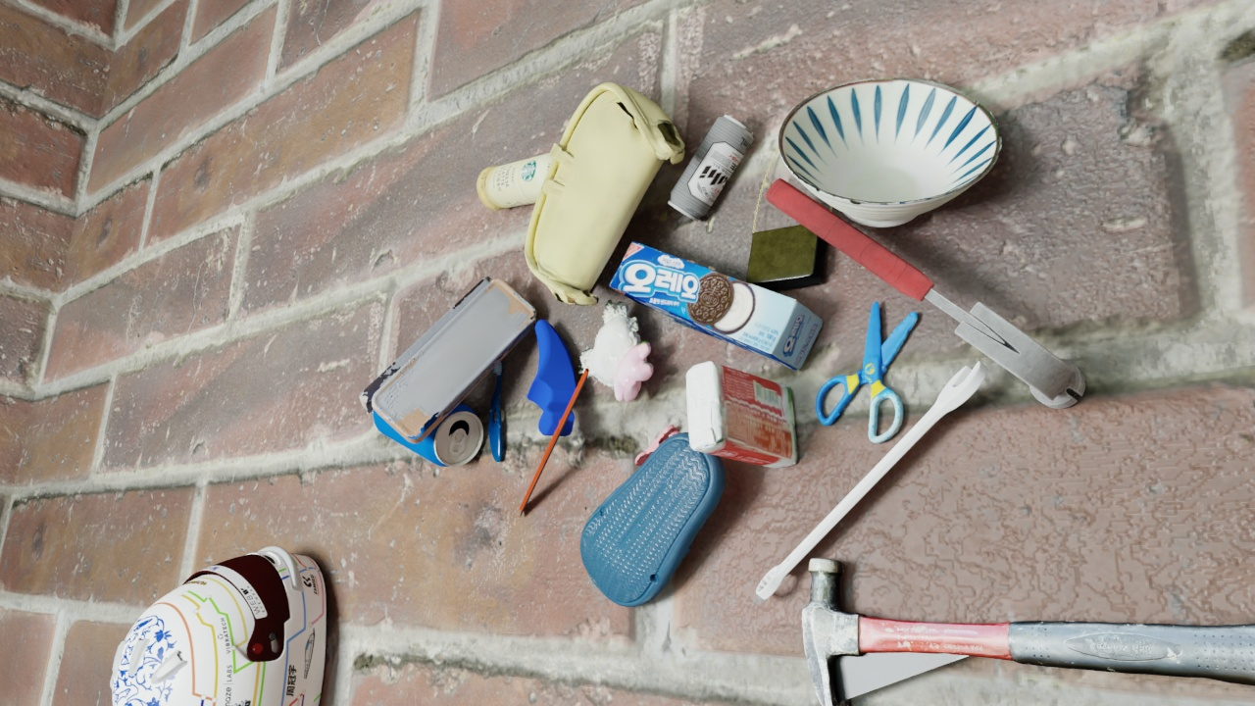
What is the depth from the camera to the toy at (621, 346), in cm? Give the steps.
Opposite edges: (626, 305), (591, 377)
Physical span across the line of sight ≈ 8.5 cm
Span in pixels = √((626 - 591)² + (377 - 305)²) = 80 px
Focal length ≈ 900 px
Depth = focal length × physical span / span in pixels = 900 × 8.5 / 80 = 95.6 cm
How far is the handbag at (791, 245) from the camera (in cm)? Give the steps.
Opposite edges: (777, 155), (762, 286)
Physical span across the line of sight ≈ 12.7 cm
Span in pixels = √((777 - 762)² + (286 - 155)²) = 132 px
Depth = focal length × physical span / span in pixels = 900 × 12.7 / 132 = 86.6 cm
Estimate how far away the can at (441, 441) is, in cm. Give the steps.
Opposite edges: (377, 429), (481, 422)
Physical span across the line of sight ≈ 13.0 cm
Span in pixels = √((481 - 377)² + (429 - 422)²) = 104 px
Depth = focal length × physical span / span in pixels = 900 × 13.0 / 104 = 112.5 cm
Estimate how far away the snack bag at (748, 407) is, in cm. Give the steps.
Opposite edges: (686, 414), (794, 414)
Physical span across the line of sight ≈ 9.5 cm
Span in pixels = 794 - 686 = 108 px
Depth = focal length × physical span / span in pixels = 900 × 9.5 / 108 = 79.2 cm
